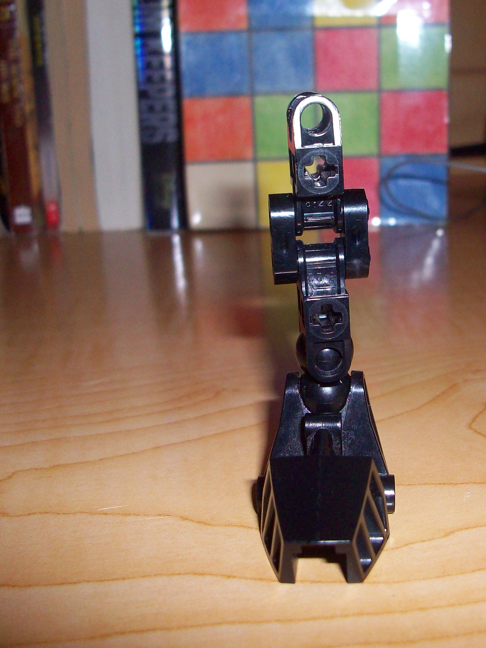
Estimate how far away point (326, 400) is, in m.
0.137
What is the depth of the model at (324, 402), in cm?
14.9
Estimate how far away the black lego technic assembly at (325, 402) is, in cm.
14.9
